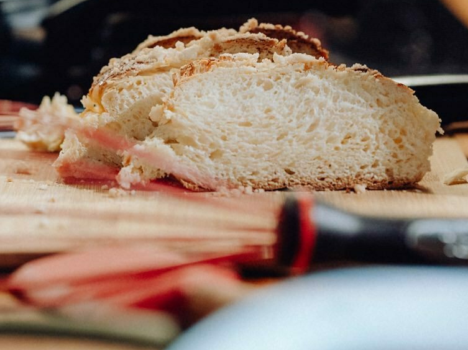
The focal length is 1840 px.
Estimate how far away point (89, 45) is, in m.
1.149
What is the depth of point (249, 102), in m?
0.954
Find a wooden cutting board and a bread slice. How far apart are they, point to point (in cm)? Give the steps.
Wooden cutting board: at (93, 214), depth ≈ 91.1 cm
Bread slice: at (253, 116), depth ≈ 95.3 cm
Difference across the image ≈ 9.5 cm
Depth difference = 95.3 - 91.1 = 4.2 cm
Straight-line distance = sqrt(difference across the image^2 + depth difference^2) = sqrt(9.5^2 + 4.2^2) = 10.4 cm
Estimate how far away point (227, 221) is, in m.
0.899
